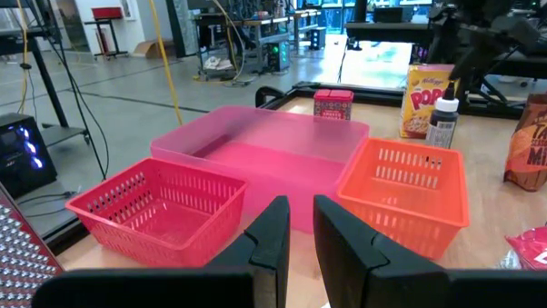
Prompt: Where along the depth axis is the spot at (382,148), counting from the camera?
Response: 0.396 m

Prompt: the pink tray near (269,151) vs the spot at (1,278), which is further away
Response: The pink tray near (269,151)

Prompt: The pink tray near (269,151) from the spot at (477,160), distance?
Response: 0.321 m

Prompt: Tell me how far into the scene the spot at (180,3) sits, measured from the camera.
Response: 5.333 m

